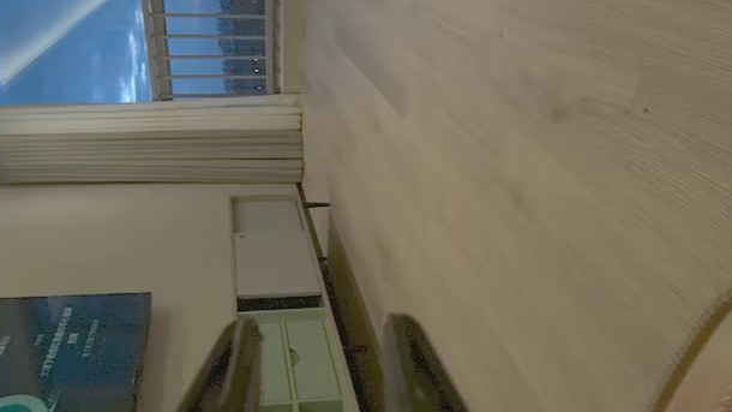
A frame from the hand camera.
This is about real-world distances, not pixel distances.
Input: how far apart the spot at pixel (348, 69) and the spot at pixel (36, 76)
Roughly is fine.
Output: approx. 9 ft
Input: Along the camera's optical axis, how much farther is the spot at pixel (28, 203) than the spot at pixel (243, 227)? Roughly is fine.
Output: approx. 3 ft
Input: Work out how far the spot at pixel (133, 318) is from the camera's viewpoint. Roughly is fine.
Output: approx. 8 ft
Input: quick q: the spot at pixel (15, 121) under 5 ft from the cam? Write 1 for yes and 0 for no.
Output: 0
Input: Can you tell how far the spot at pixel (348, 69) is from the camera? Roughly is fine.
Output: approx. 8 ft
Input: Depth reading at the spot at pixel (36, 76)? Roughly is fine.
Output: approx. 14 ft
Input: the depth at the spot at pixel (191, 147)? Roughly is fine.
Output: approx. 13 ft
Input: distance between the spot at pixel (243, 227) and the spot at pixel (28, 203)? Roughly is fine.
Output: approx. 6 ft
